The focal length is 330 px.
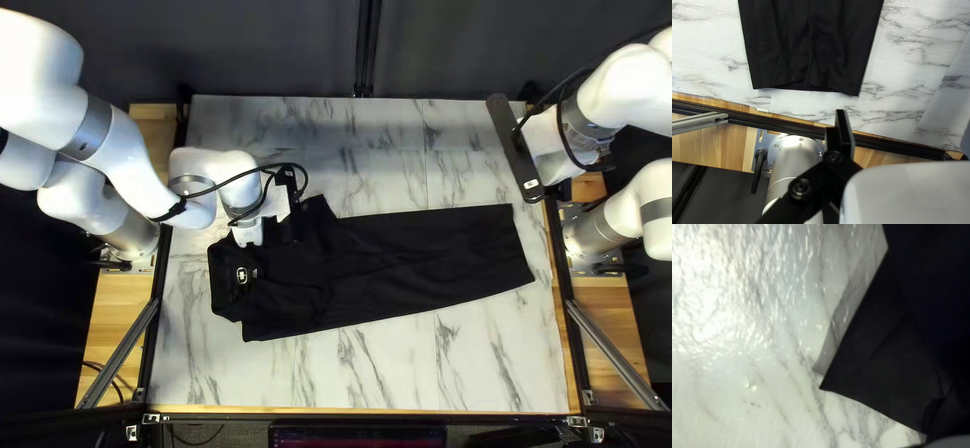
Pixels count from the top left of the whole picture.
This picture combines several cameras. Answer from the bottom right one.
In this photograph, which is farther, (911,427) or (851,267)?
(911,427)

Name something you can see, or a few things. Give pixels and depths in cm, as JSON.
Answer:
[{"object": "shirt", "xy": [826, 385], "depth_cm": 17.8}]

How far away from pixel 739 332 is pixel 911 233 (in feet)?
0.299

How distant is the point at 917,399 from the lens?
17.5cm

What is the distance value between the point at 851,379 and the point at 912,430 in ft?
0.195

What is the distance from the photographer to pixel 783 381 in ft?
0.592

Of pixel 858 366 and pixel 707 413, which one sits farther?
pixel 707 413

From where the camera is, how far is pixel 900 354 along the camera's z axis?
16.0cm

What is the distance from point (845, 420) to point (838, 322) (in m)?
0.065

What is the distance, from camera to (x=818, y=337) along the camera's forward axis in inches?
6.54

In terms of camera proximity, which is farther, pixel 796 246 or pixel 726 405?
pixel 726 405

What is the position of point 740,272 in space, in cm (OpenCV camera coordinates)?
(-3.4, -2.7, 15.1)

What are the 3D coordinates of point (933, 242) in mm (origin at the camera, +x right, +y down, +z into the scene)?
(44, -36, 129)

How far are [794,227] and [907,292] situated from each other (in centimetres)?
5.3

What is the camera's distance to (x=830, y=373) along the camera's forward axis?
173 millimetres

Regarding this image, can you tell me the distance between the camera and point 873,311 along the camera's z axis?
15.3cm

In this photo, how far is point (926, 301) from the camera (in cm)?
13.9

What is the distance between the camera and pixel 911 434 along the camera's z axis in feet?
0.653
